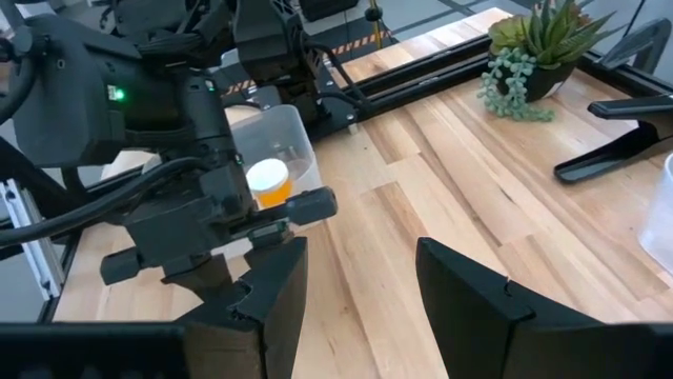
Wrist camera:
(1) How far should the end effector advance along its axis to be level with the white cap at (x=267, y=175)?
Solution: 24.0 centimetres
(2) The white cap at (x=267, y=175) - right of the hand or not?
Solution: No
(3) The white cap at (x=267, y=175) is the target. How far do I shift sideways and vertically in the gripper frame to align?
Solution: Left by 8.0 centimetres, down by 5.2 centimetres
